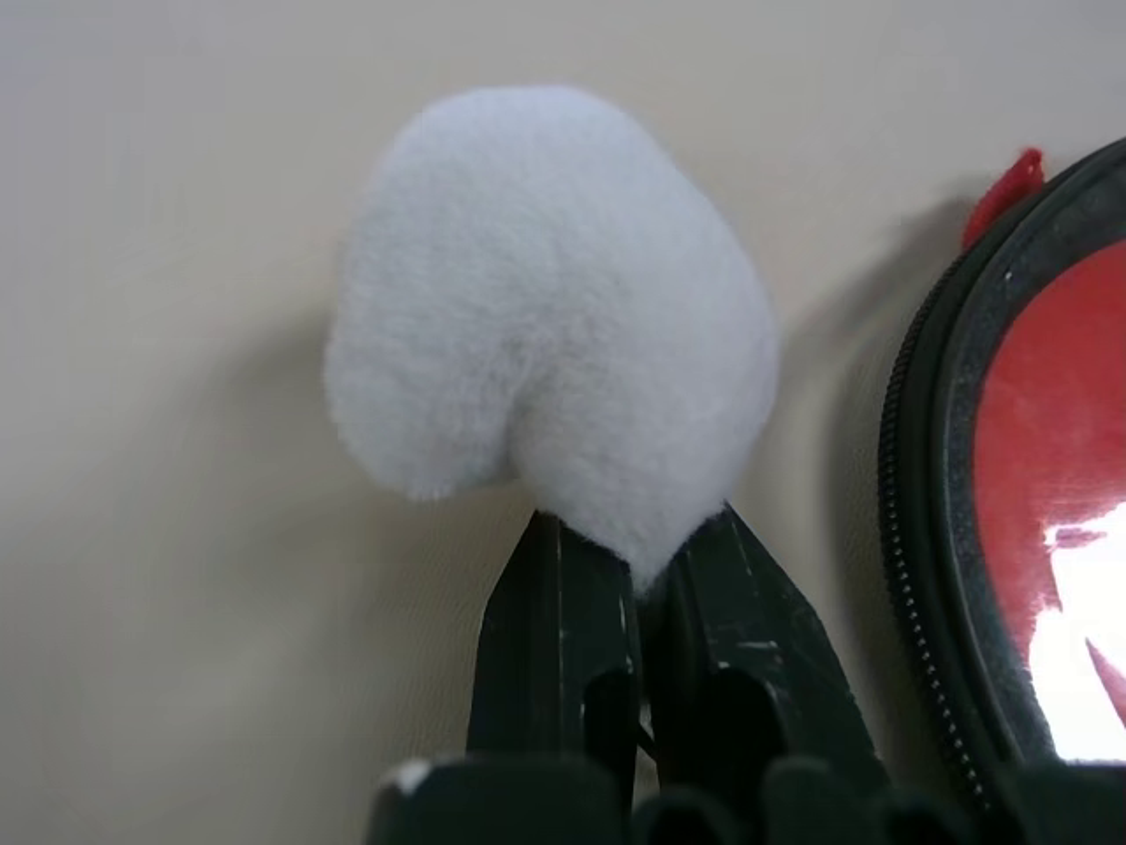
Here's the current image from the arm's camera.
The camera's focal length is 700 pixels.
**Question:** Give me the depth of the fluffy white pompom at [556, 321]. [centimetres] Number only.
**Answer:** 6.7

**Question:** Confirm or deny: the fluffy white pompom at [556, 321] is wider than 7.1cm. (Y/N)
**Answer:** N

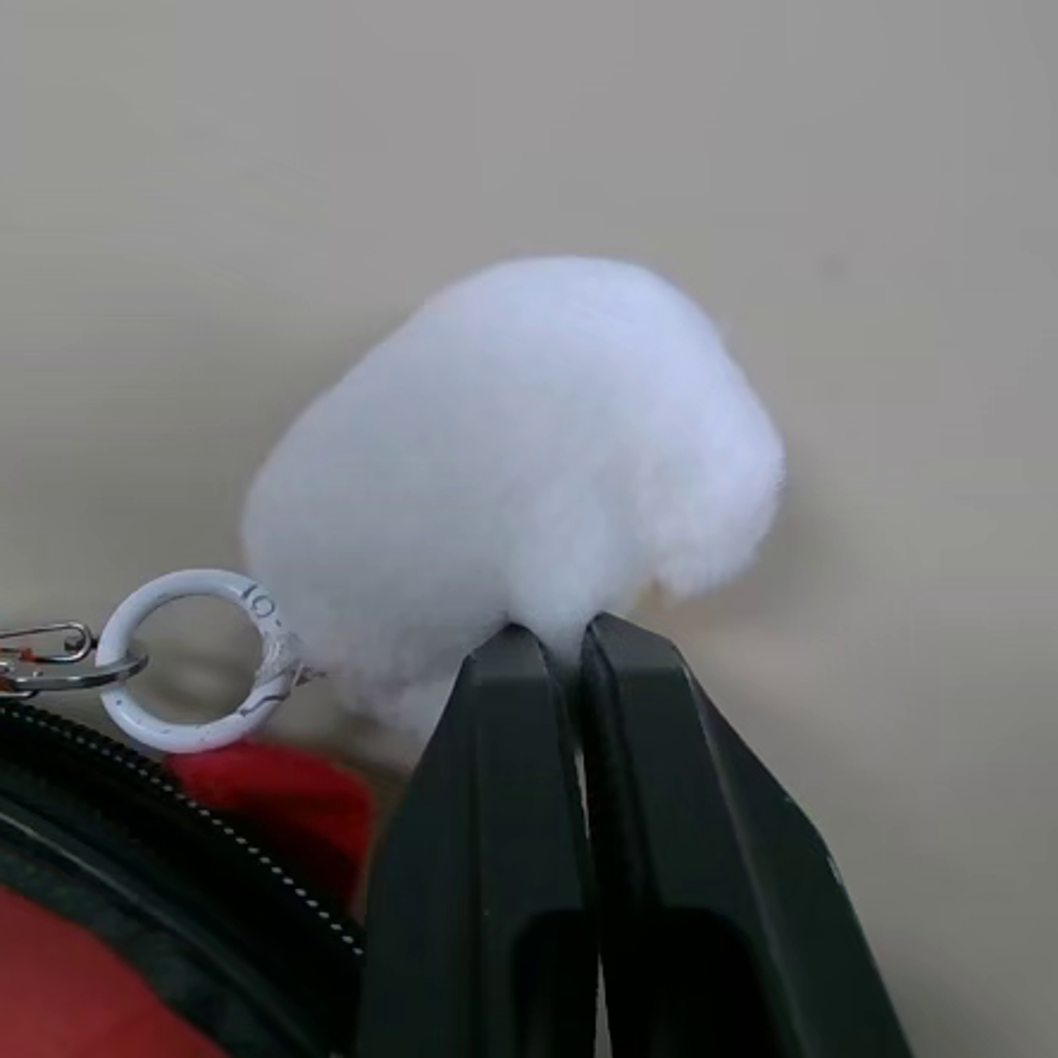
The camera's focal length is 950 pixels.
**Question:** Give me the depth of the small white plush charm at [554, 446]. [centimetres] Number only.
**Answer:** 9.4

**Question:** Confirm or deny: the small white plush charm at [554, 446] is wider than 3cm. (Y/N)
**Answer:** Y

